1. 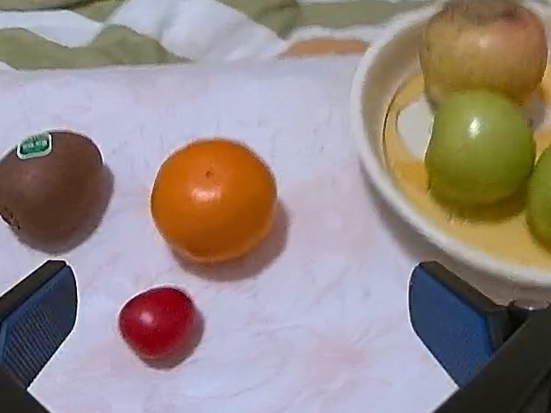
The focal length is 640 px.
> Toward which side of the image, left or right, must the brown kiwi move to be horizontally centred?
Right
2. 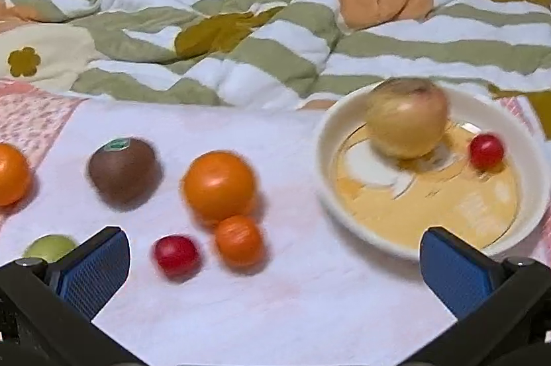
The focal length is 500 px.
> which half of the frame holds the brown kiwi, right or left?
Left
